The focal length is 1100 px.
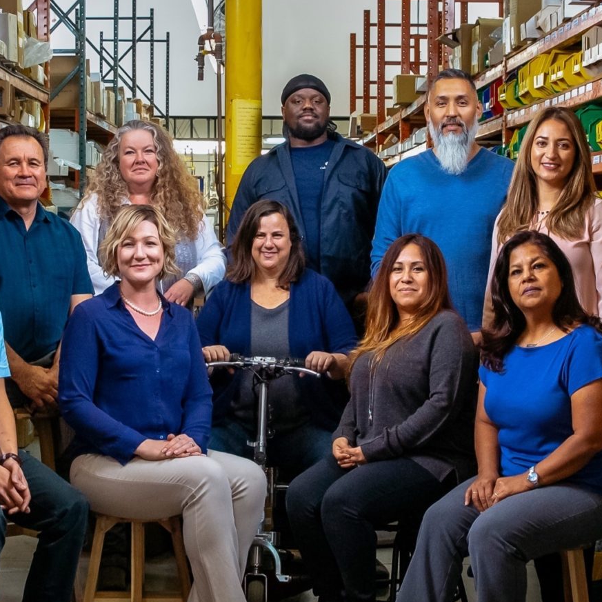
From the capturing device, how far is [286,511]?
421 cm

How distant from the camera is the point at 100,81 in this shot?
1227 centimetres

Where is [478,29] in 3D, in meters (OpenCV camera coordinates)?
(1.16, -1.78, 7.31)

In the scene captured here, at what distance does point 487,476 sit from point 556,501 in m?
0.27

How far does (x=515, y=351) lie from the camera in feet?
11.8

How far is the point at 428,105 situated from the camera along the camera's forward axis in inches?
177

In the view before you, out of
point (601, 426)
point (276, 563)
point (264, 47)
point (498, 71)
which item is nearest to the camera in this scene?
point (601, 426)

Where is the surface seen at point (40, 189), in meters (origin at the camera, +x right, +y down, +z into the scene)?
(-0.99, -0.42, 4.16)

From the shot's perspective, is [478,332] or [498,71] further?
[498,71]

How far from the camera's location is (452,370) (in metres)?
3.75

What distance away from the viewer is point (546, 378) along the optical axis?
3.46 meters

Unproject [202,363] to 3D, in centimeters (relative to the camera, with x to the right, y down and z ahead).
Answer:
(-36, 23, 396)

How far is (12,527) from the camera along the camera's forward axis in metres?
3.93

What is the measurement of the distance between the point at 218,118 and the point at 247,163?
1.11 m

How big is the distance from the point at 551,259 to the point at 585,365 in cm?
36

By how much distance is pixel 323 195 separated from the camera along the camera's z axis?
4.84 m

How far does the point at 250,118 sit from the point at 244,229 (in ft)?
10.0

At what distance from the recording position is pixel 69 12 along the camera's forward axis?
39.2 feet

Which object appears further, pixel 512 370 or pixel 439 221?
pixel 439 221

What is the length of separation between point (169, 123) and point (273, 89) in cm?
204

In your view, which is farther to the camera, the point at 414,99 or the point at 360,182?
the point at 414,99

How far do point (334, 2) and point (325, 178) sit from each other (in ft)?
50.8

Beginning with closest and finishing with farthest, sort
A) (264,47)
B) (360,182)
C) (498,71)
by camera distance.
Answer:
1. (360,182)
2. (498,71)
3. (264,47)
